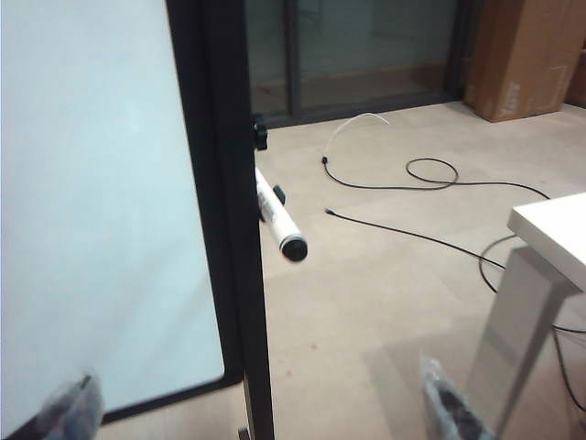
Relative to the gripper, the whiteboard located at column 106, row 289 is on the left.
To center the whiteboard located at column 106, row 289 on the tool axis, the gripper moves 0.12 metres to the left and 0.10 metres down.
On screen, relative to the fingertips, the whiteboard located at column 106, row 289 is higher.
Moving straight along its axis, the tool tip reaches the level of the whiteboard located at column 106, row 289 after 0.15 metres.
